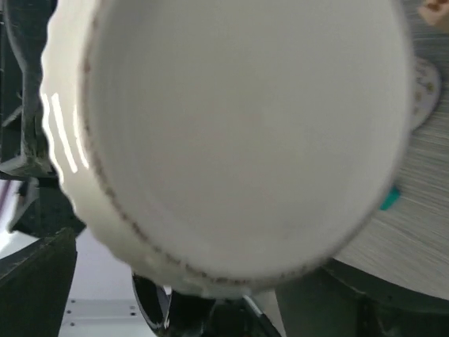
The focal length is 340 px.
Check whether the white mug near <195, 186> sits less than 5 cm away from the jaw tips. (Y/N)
N

